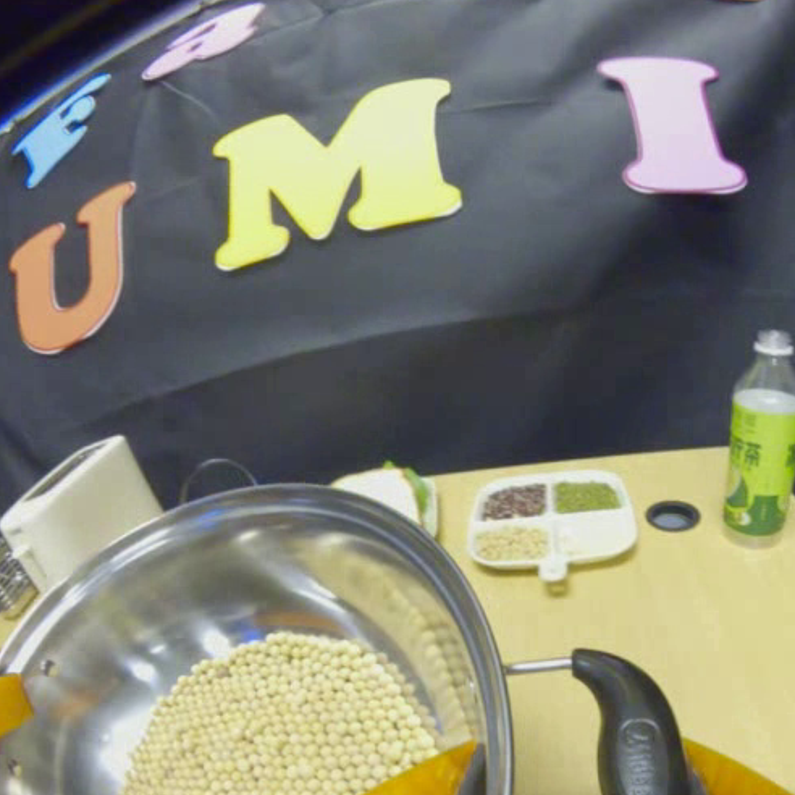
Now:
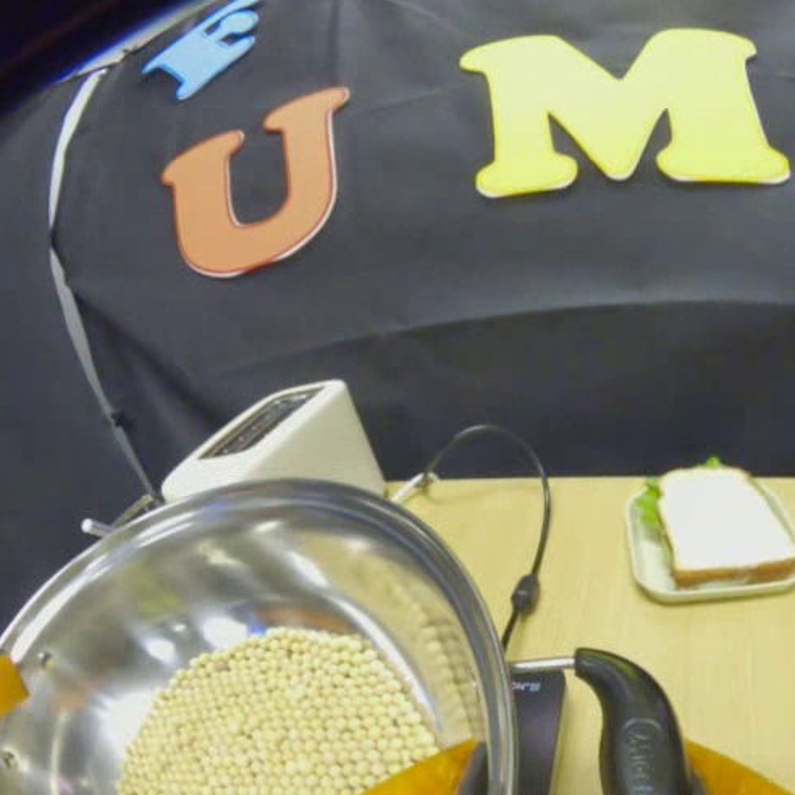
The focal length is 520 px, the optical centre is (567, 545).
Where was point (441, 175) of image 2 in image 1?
[194, 255]
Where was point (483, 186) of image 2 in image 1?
[221, 262]
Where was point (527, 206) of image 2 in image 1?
[255, 273]
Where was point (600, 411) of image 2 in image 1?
[323, 437]
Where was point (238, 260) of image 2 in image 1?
[58, 339]
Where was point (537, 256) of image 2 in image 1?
[260, 315]
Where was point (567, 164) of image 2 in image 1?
[281, 233]
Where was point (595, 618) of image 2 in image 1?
hidden
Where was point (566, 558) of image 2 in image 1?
hidden
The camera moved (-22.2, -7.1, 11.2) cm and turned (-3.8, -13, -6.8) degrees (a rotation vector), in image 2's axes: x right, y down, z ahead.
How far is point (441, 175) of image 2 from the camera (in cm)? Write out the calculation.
Same point in image 1: (194, 255)
Lens distortion: too large to triangulate
Depth ≈ 47.3 cm
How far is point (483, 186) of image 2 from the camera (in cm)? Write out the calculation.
Same point in image 1: (221, 262)
Lens distortion: too large to triangulate
Depth ≈ 48.4 cm
